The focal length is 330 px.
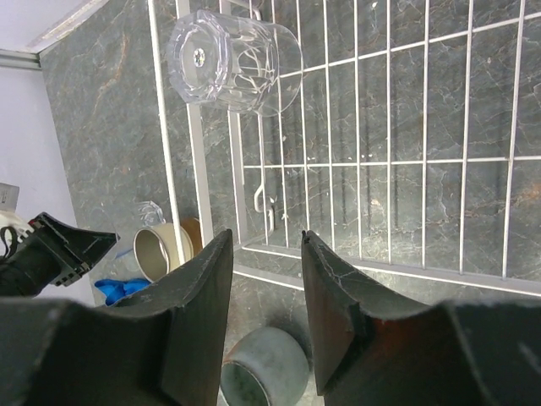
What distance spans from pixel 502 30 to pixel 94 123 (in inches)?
25.00

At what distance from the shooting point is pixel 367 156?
31.8 centimetres

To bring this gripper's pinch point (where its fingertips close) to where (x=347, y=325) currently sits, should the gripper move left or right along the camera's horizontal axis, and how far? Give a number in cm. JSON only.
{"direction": "right", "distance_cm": 1.7}

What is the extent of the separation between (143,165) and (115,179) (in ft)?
0.34

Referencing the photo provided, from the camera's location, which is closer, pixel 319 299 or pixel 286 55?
pixel 319 299

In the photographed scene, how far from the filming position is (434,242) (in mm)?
296

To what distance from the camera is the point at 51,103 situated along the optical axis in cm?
71.8

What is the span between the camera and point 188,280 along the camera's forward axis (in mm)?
90

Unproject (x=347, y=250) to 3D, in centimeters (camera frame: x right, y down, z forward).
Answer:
(8.1, 5.0, 35.1)

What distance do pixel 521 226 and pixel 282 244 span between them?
23.6 cm

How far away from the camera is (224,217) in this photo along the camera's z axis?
45.6cm

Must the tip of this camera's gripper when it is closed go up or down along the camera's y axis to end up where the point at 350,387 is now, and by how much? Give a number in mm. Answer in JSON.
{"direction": "down", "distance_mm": 24}

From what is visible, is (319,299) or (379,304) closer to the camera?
(379,304)

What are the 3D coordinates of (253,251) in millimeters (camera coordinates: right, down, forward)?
(-23, 62, 435)

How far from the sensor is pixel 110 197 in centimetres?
64.0

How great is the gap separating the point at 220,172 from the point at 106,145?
30.0 cm

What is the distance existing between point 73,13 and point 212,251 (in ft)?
2.14

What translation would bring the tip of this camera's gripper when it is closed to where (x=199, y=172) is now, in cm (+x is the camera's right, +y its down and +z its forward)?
(-6.4, -4.6, 15.9)

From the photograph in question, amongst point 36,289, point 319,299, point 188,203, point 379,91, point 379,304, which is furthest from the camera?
point 188,203

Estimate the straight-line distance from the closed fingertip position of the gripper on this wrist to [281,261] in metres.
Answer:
0.27

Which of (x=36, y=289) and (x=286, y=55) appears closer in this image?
(x=286, y=55)

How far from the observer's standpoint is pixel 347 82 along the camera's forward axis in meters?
0.32

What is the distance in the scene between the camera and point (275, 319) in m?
0.43

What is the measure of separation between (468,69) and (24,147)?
34.41 inches

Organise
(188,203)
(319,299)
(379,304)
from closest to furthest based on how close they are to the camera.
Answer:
(379,304)
(319,299)
(188,203)

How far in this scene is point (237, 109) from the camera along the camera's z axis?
0.28m

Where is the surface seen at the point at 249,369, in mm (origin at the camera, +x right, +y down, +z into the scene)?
(-22, 177, 352)
